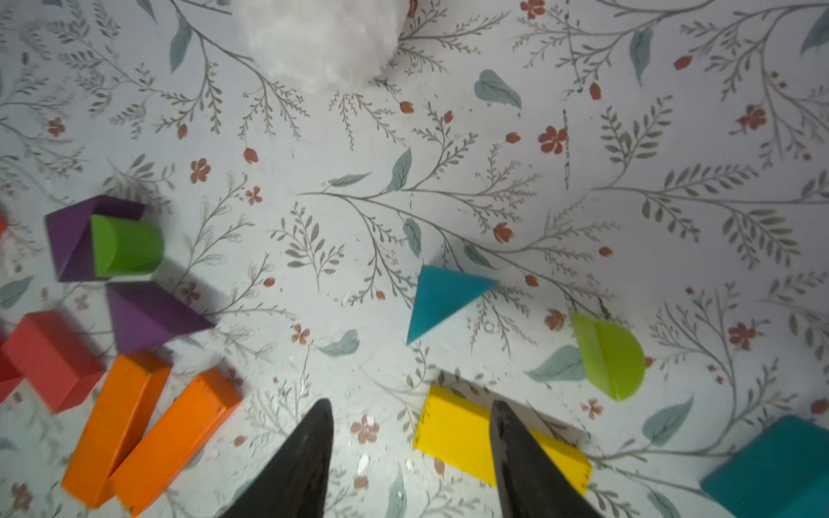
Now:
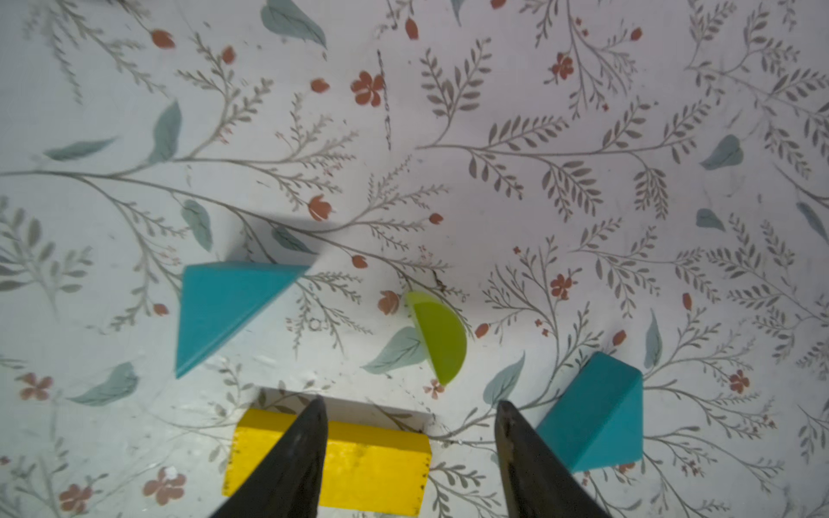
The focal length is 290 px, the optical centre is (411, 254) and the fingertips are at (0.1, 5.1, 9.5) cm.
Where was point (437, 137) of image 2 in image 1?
[612, 180]
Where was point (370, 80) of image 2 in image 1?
[555, 133]
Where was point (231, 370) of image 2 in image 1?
[421, 350]
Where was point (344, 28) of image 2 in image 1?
[536, 93]
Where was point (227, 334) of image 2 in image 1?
[434, 324]
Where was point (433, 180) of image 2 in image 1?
[606, 218]
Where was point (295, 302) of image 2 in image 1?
[476, 306]
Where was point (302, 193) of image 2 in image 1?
[490, 220]
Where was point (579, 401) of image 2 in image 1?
[761, 465]
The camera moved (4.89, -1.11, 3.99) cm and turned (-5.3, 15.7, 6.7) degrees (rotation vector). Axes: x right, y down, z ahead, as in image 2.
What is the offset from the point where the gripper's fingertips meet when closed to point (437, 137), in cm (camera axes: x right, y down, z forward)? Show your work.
Same point in image 1: (612, 180)
Lens distortion: small
Without the rotation = (612, 180) rotated by (5.3, -15.7, -6.7) degrees = (505, 146)
Disparity in x = 505 − 437 = 68 px
Pixels from centre = 505 − 411 = 94 px
Depth = (focal length × move right − pixels from centre × move ahead) / disparity = (290 × 4.89 − 94 × 3.99) / 68 = (1418.1 − 375.06) / 68 = 1043.04 / 68 = 15.3 cm
Right of the camera ≈ 1.4 cm
Down from the camera ≈ -5.8 cm
From the fingertips = (right, down, depth) − fingertips = (1.4, -5.8, 15.3) − (0.1, 5.1, 9.5) = (1.3, -10.9, 5.8) cm
Would closing now pinch that exact spot? no
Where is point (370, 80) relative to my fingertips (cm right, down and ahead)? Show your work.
Same point in image 1: (555, 133)
Lens distortion: small
Without the rotation = (555, 133) rotated by (5.3, -15.7, -6.7) degrees = (455, 101)
Disparity in x = 455 − 370 = 85 px
Pixels from centre = 455 − 411 = 44 px
Depth = (focal length × move right − pixels from centre × move ahead) / disparity = (290 × 4.89 − 44 × 3.99) / 85 = (1418.1 − 175.56) / 85 = 1242.54 / 85 = 14.6 cm
Right of the camera ≈ -2.0 cm
Down from the camera ≈ -8.2 cm
From the fingertips = (right, down, depth) − fingertips = (-2.0, -8.2, 14.6) − (0.1, 5.1, 9.5) = (-2.1, -13.3, 5.1) cm
Would closing now pinch that exact spot? no
